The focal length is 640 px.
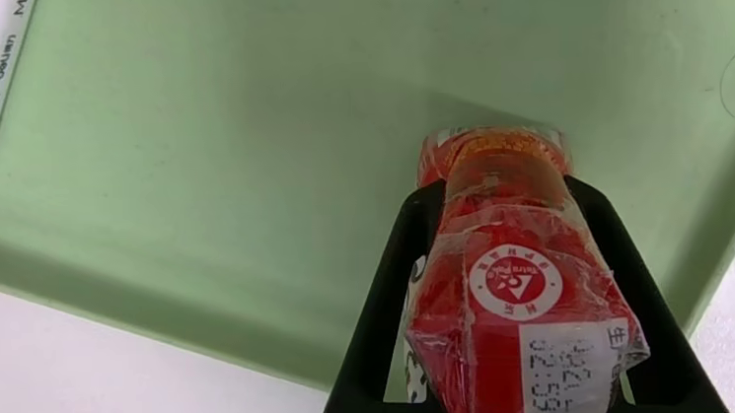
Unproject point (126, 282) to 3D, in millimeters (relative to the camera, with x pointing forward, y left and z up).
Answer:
(193, 68, -22)

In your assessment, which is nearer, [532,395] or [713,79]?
[532,395]

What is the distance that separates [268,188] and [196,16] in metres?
0.046

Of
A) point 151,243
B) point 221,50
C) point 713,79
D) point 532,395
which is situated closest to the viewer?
point 532,395

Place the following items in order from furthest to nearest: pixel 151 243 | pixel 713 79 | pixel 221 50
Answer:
pixel 151 243
pixel 221 50
pixel 713 79

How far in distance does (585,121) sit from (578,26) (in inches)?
0.90

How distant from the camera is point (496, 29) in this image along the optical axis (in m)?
0.152

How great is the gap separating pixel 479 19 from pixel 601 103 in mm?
36

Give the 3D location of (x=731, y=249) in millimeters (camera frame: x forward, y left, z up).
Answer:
(153, -92, -11)

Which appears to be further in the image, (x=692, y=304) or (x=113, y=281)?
(x=113, y=281)

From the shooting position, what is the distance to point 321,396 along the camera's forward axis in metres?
0.196

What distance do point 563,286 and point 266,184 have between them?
10.8 cm

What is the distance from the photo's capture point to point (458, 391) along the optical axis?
0.263 ft

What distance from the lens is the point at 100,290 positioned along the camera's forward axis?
194 millimetres

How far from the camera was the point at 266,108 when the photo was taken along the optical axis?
0.554 ft

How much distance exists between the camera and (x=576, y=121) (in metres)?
0.155

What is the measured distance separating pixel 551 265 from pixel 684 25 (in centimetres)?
9.2

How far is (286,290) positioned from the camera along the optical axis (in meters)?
0.185

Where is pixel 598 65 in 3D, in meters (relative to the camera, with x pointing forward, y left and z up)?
(0.150, -0.056, 0.034)

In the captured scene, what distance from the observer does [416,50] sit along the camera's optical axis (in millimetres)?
157

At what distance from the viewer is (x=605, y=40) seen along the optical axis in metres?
0.148

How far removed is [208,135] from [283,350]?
0.211ft

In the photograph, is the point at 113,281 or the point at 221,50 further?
the point at 113,281
